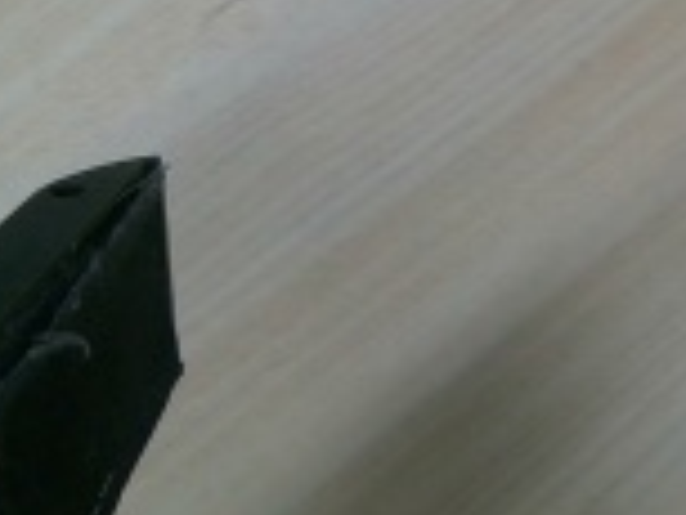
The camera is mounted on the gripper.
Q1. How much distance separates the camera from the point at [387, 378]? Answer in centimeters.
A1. 15.3 centimeters.

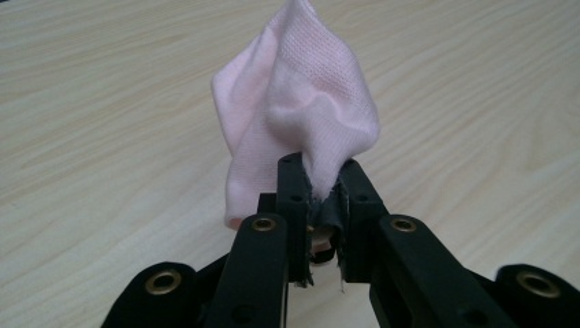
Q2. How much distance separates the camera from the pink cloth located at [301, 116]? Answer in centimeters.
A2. 10.0 centimeters.

